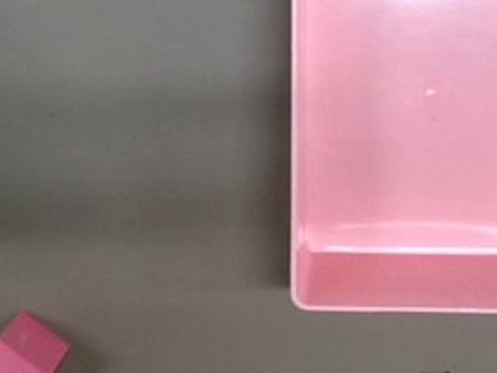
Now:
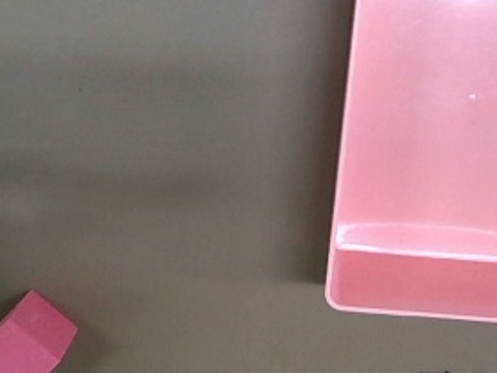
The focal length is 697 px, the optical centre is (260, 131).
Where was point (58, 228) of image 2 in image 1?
[41, 250]
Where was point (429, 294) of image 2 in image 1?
[398, 290]
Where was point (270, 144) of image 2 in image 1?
[235, 153]
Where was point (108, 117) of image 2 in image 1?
[79, 139]
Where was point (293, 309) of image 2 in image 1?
[270, 313]
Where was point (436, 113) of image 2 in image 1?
[395, 111]
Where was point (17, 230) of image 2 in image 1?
[3, 254]
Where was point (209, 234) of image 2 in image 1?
[185, 245]
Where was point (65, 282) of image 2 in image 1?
[52, 301]
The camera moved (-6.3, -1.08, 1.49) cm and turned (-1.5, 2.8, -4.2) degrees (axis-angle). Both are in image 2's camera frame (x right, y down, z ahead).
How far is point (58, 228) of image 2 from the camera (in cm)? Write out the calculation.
In image 1: (41, 250)
Lens distortion: small
With the camera's turn undone = (41, 250) rotated by (1.5, -2.8, 4.2) degrees = (-4, 215)
Parallax in x = -4 − 58 = -62 px
Pixels from centre = -4 − 260 = -264 px
Depth = (focal length × move right − pixels from centre × move ahead) ÷ parallax = (697 × (-6.3) − (-264) × 1.49) ÷ (-62) = (-4391.1 − (-393.36)) ÷ (-62) = -3997.74 ÷ (-62) = 64.5 cm
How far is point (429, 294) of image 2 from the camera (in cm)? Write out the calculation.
In image 1: (398, 290)
Lens distortion: small
With the camera's turn undone = (398, 290) rotated by (1.5, -2.8, 4.2) degrees = (351, 278)
Parallax in x = 351 − 429 = -78 px
Pixels from centre = 351 − 260 = 91 px
Depth = (focal length × move right − pixels from centre × move ahead) ÷ parallax = (697 × (-6.3) − 91 × 1.49) ÷ (-78) = (-4391.1 − 135.59) ÷ (-78) = -4526.69 ÷ (-78) = 58.0 cm
